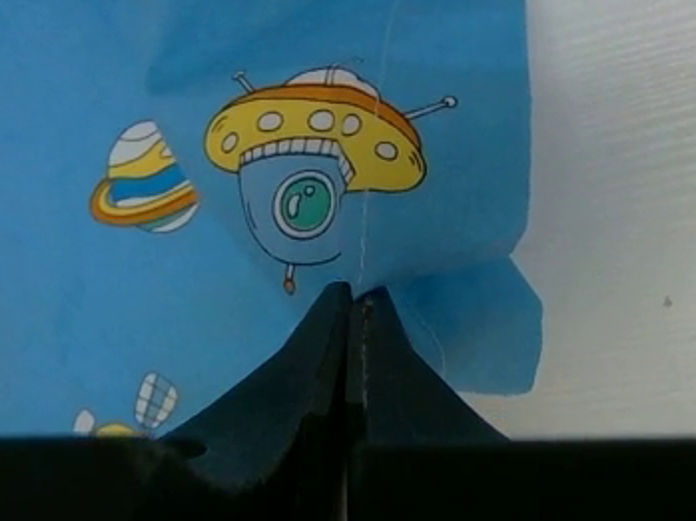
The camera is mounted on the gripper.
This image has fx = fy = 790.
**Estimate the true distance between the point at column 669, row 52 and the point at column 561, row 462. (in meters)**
0.213 m

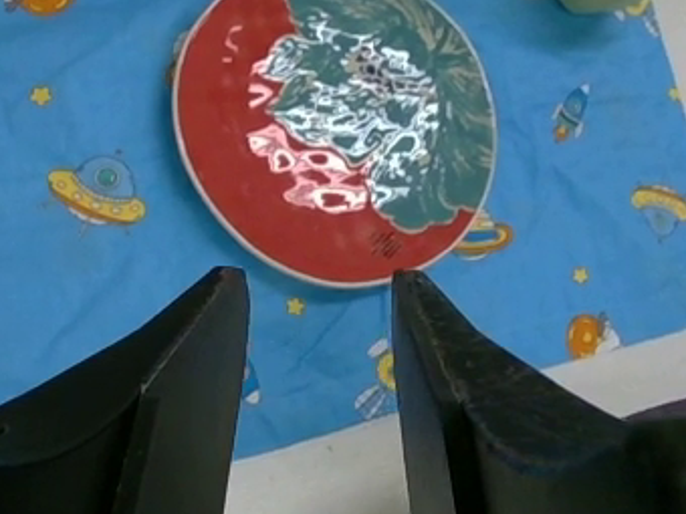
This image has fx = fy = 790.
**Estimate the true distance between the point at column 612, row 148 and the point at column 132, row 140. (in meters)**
0.350 m

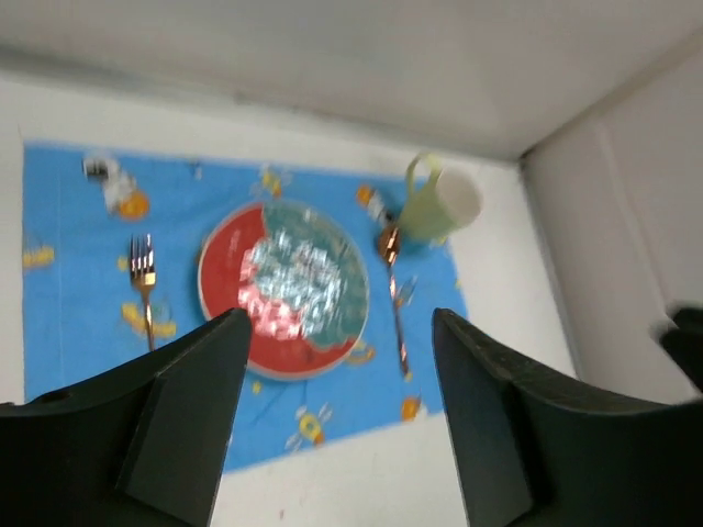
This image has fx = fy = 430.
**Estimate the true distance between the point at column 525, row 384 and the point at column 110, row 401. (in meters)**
0.073 m

